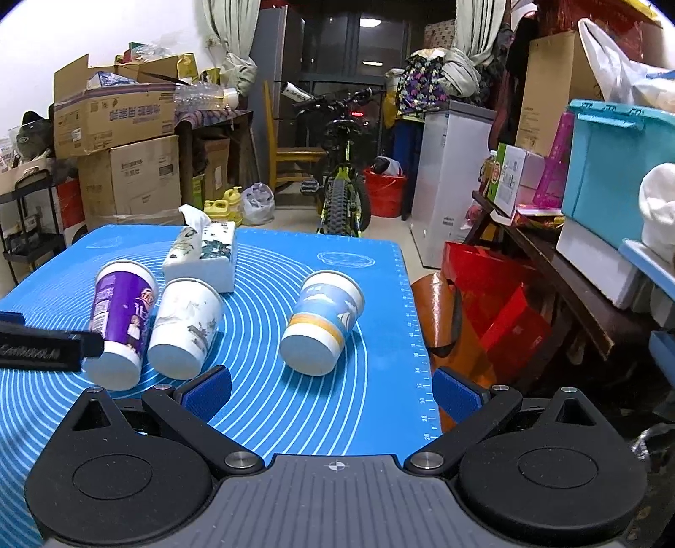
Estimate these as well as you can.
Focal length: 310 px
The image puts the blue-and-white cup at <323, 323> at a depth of 26.2 cm.
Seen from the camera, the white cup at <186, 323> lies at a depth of 24.8 cm.
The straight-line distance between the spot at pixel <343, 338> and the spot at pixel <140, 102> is 117.0 cm.
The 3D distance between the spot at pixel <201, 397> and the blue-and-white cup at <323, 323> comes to 16.3 cm.
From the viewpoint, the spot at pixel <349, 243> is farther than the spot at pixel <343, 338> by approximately 27.7 cm.
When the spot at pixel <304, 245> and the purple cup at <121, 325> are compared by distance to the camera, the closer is the purple cup at <121, 325>.
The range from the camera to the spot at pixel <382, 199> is 206.9 cm.
